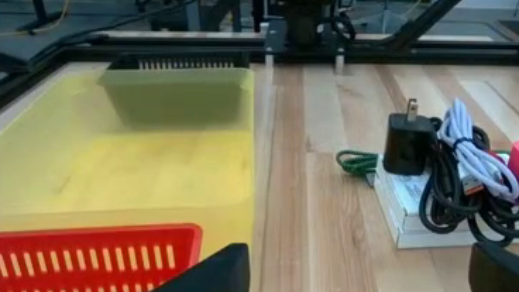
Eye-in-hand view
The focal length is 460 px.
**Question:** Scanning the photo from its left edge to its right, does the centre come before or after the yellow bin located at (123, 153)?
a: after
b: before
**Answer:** a

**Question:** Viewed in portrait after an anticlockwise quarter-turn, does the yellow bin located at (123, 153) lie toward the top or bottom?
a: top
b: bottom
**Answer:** b

